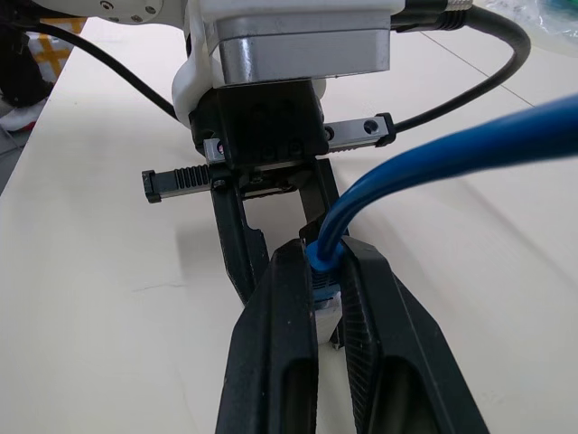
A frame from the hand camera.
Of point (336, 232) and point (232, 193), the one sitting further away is point (232, 193).
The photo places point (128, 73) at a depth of 8.1 inches.
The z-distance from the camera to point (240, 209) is 5.2 inches.
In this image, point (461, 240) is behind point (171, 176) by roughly 2.7 inches.
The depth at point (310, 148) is 5.1 inches.
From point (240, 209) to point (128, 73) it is 5.2 inches.
